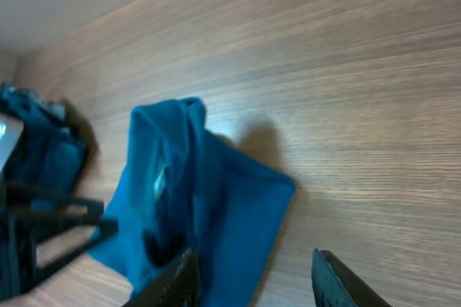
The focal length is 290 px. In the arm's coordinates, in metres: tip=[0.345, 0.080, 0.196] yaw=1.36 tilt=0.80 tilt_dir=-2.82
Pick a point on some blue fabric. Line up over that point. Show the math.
Blue fabric: pixel (221, 206)
Going straight down, the gripper lands at: (362, 240)
Error right in the picture ~ -0.163 m
Error up in the picture ~ 0.036 m
Picture right, in the arm's axes = (cos(yaw), sin(yaw)) = (cos(1.36), sin(1.36)) = (0.209, 0.978)
Picture up, in the arm's axes = (-sin(yaw), cos(yaw)) = (-0.978, 0.209)
Move = error right * picture right + error up * picture up = -0.163 * (0.209, 0.978) + 0.036 * (-0.978, 0.209) = (-0.069, -0.152) m
New position = tip + move = (0.345, 0.080) + (-0.069, -0.152) = (0.276, -0.072) m
Distance to move = sqrt((-0.069)**2 + (-0.152)**2) = 0.167 m
Already lined up (within 0.02 m)? 0.167 >= 0.02, so no
